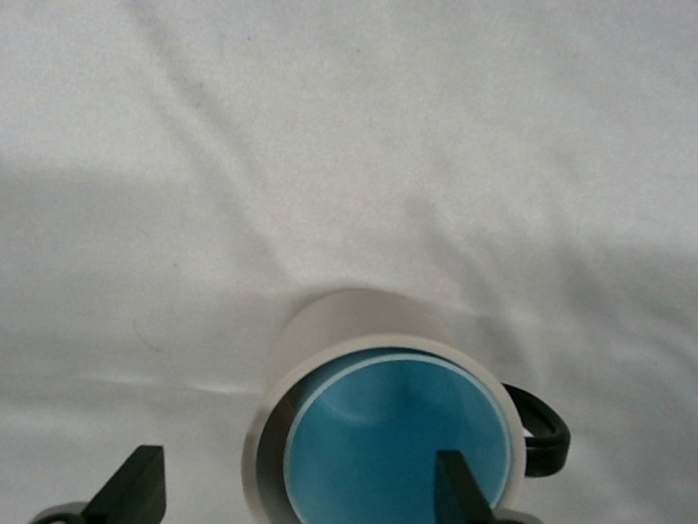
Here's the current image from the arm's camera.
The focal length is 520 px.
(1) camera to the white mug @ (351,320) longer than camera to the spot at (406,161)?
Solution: No
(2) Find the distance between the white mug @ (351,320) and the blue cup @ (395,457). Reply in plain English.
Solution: Around 6 cm, point to point.
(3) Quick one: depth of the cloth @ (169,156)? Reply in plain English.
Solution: Maybe 23 cm.
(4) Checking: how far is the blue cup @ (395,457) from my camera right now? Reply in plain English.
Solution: I'd say 21 cm.
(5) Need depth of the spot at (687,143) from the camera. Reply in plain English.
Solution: Somewhere near 25 cm.
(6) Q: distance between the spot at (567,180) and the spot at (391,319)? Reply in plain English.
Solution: Straight line: 11 cm.
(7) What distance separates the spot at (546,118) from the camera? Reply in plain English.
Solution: It's about 24 cm away.
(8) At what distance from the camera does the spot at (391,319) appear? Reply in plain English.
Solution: The depth is 21 cm.
